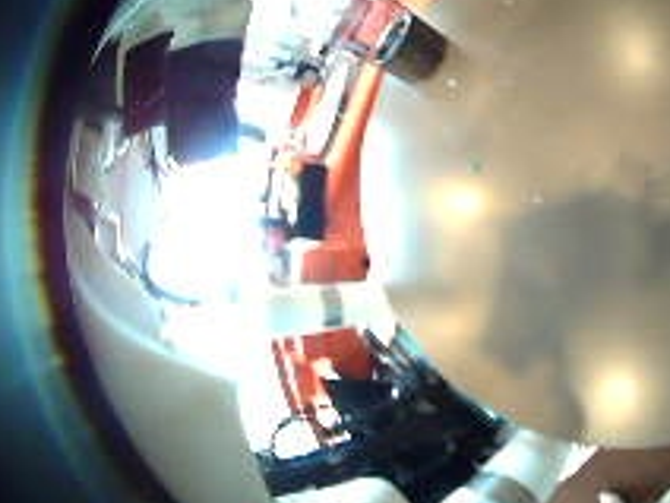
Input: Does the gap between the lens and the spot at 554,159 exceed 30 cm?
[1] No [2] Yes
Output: [1] No
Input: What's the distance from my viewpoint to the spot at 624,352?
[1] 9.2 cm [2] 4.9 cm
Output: [1] 9.2 cm
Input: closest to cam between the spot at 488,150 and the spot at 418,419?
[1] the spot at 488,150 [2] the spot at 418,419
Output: [1] the spot at 488,150
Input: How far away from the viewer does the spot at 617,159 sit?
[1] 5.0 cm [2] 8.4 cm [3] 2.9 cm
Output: [2] 8.4 cm
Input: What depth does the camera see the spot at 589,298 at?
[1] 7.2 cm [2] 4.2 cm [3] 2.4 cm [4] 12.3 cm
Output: [4] 12.3 cm
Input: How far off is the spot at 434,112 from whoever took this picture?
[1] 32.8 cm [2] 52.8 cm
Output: [1] 32.8 cm
